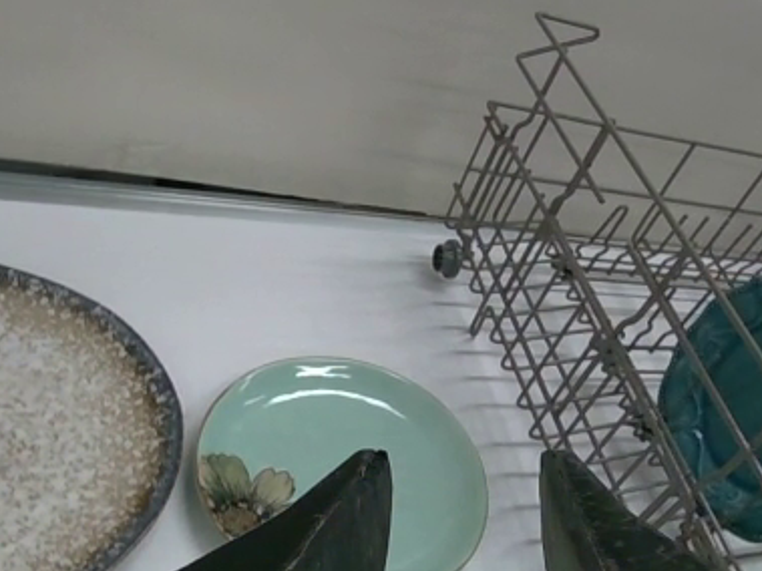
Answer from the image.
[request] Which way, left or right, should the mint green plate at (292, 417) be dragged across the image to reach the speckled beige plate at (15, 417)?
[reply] Left.
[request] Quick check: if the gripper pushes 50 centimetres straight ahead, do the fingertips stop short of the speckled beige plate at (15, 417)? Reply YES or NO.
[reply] NO.
